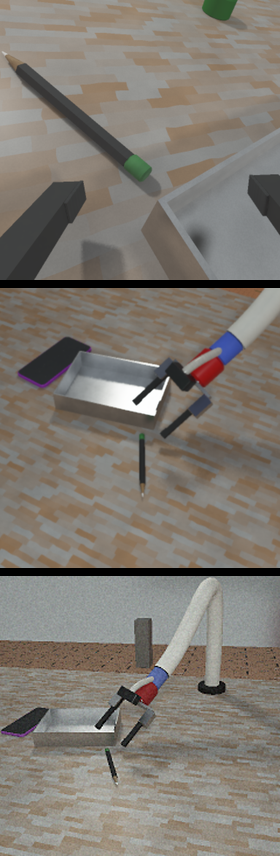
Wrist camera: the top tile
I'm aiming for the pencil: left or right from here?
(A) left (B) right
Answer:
A
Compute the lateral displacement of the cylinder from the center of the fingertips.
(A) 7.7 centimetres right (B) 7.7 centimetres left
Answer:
A
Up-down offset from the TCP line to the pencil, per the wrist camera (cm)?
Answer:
1.9 centimetres up
